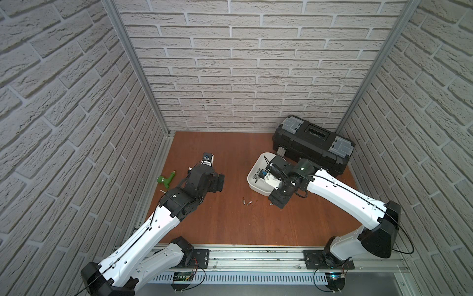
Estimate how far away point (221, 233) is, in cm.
82.3
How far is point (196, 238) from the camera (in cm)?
82.0
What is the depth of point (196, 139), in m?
1.190
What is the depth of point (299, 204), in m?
0.913
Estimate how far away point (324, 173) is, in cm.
50.6
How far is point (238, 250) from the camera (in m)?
0.785
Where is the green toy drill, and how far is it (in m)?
(166, 181), 0.971 m
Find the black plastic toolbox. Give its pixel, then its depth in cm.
(334, 152), 90.1 cm
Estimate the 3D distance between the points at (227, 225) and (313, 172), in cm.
52.5
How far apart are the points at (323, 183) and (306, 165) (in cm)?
7.9
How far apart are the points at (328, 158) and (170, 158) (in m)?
0.899
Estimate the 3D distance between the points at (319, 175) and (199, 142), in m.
0.840
